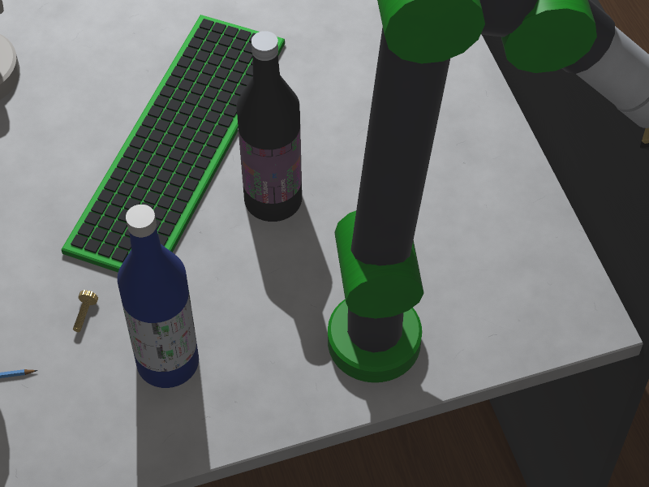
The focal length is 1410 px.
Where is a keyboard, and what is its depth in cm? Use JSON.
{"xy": [171, 144], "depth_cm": 187.2}
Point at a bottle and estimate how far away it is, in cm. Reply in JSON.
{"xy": [269, 136], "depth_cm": 167.7}
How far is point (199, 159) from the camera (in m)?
1.858
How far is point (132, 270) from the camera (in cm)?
151.4
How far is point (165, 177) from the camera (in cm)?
184.2
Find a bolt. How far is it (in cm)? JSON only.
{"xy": [87, 301], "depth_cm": 173.6}
